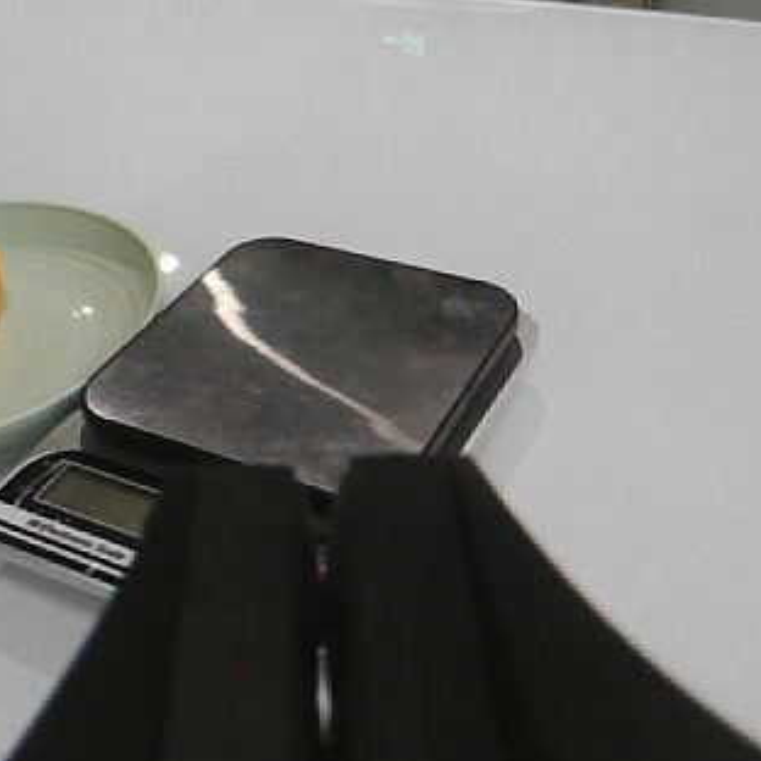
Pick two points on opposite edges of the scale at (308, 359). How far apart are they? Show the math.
Actual size ≈ 21.5 cm
Opposite edges: (0, 557), (464, 279)
Size in pixels = sqrt((464 - 0)^2 + (557 - 279)^2) = 541 px
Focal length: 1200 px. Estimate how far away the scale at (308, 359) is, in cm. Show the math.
Depth = focal length * actual size / size in pixels = 1200 * 21.5 / 541 = 47.7 cm
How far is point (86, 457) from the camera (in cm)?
44.2
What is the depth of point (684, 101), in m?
0.74
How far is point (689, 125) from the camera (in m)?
0.70
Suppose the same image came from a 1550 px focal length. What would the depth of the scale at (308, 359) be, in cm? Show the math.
Depth = focal length * actual size / size in pixels = 1550 * 21.5 / 541 = 61.6 cm
